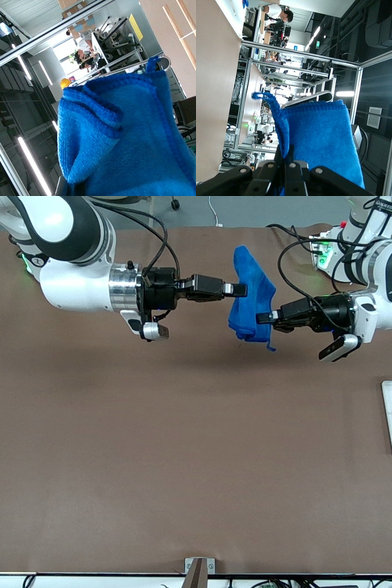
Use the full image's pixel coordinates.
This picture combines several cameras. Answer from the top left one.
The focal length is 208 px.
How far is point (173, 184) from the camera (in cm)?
13.9
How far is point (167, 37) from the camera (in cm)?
107.3
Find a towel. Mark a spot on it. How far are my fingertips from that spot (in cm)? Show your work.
Where the fingertips would meet: pixel (72, 187), depth ≈ 16.4 cm
Towel: pixel (128, 149), depth ≈ 14.0 cm
Ahead = object depth − fingertip depth = 14.0 − 16.4 = -2.4 cm
Right of the fingertips ≈ 3.9 cm
Down from the fingertips ≈ -3.4 cm
Straight-line distance = √(ahead² + right² + down²) = √((-2.4)² + 3.9² + (-3.4)²) = 5.7 cm
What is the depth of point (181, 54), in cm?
101.7
